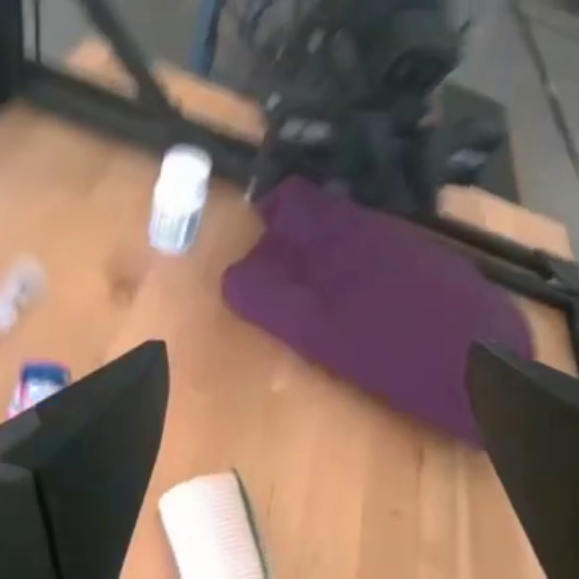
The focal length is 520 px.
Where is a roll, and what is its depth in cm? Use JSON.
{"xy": [213, 523], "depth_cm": 32.5}
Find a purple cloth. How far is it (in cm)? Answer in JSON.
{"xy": [375, 306], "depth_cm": 46.3}
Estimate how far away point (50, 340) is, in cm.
41.7
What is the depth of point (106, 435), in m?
0.075
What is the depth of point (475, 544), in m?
0.415
